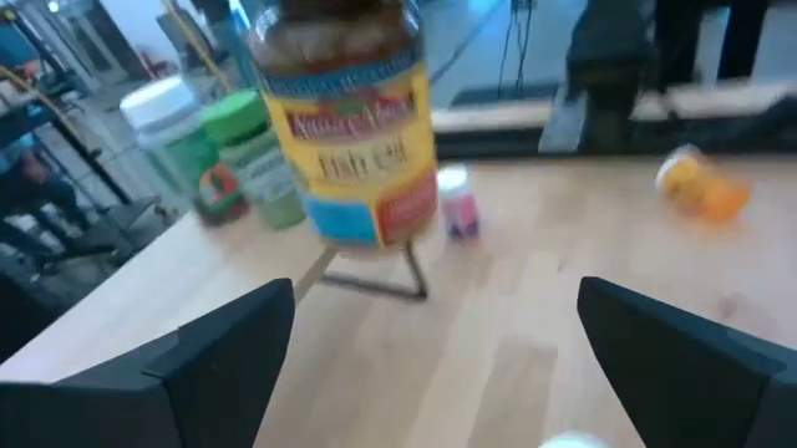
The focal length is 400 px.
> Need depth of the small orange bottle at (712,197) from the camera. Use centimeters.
The small orange bottle at (712,197) sits about 37.8 centimeters away.
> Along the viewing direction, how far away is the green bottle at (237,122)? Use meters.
The camera is 0.274 meters from the green bottle at (237,122).
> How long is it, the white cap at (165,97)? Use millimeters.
It comes to about 54 millimeters.
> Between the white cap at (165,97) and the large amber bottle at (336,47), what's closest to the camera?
I'd say the large amber bottle.
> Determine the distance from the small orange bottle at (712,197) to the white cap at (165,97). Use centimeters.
roughly 49.2 centimeters
